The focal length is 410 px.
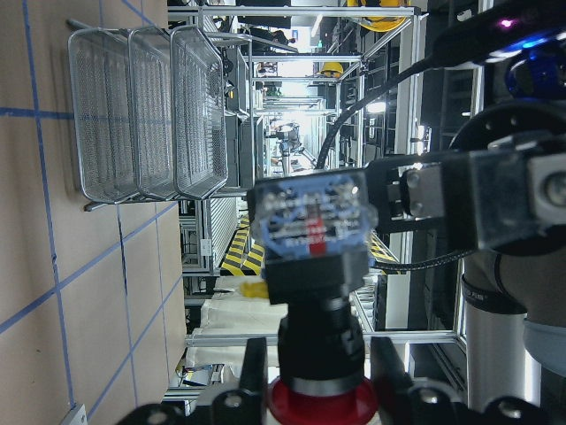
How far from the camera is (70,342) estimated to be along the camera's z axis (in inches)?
24.09

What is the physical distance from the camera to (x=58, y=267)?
581 mm

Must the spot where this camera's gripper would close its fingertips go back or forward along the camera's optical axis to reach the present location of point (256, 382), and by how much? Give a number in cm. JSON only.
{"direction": "back", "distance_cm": 3.6}

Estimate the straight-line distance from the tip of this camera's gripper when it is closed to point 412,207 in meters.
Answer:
0.075

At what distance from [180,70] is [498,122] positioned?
56.3 cm

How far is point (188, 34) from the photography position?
63.7 centimetres

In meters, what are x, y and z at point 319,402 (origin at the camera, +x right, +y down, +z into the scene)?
(0.010, 0.057, 0.124)

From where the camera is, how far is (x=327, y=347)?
0.397ft

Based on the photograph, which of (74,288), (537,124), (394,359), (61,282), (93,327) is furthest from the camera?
(93,327)

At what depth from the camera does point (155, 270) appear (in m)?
1.040

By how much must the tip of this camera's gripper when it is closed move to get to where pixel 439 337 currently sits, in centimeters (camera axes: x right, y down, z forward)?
(55.7, 39.7, 135.0)

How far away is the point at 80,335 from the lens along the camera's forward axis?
647mm

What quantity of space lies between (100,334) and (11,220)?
12.35 inches

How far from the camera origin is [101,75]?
689 millimetres

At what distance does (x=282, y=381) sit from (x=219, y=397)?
24 millimetres

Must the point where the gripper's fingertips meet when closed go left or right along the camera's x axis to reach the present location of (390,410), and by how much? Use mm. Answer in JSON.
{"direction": "right", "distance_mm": 20}

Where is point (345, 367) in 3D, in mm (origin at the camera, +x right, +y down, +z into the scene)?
(18, 45, 122)

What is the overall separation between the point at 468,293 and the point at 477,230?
389mm

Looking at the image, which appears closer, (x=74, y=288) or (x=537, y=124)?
(x=537, y=124)

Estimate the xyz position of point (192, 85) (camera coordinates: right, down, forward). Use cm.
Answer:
(-16.4, -22.6, 72.2)

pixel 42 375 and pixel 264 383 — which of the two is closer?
pixel 264 383

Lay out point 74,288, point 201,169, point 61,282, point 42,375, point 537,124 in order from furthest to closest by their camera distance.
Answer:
1. point 201,169
2. point 74,288
3. point 61,282
4. point 42,375
5. point 537,124

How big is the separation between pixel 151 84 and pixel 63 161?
0.228m

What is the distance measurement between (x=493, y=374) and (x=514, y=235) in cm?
40.6

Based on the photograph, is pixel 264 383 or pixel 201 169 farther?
pixel 201 169

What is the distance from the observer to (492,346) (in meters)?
0.437

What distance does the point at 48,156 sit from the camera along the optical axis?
0.556 m
